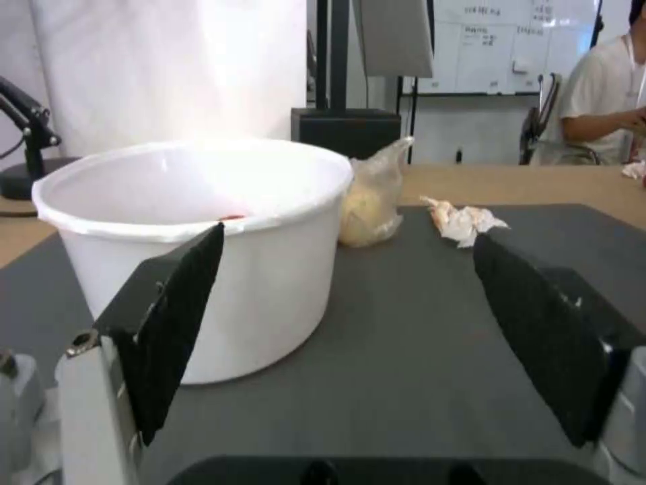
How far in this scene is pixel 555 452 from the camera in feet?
0.580

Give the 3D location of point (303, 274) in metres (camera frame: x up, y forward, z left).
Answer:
(-0.014, 0.207, 0.012)

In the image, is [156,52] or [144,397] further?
[156,52]

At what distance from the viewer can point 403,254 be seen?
361mm

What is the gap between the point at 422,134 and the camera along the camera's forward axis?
10.003 feet

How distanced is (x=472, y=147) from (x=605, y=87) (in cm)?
143.2

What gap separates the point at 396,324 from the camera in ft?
0.860

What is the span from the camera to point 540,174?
0.710 metres

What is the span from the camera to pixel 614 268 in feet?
1.135

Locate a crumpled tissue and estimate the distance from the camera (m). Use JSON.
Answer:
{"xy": [462, 221], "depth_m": 0.401}

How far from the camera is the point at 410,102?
2758mm

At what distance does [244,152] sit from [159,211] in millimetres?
97

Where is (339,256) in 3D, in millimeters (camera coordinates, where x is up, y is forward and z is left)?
(-10, 353, -18)

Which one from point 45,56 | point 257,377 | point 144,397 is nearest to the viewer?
point 144,397

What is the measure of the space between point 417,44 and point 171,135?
52.68 inches

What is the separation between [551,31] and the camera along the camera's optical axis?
2.744 metres

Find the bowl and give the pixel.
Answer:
(201, 229)

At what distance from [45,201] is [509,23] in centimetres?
331.2

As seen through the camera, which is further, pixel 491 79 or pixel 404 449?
pixel 491 79
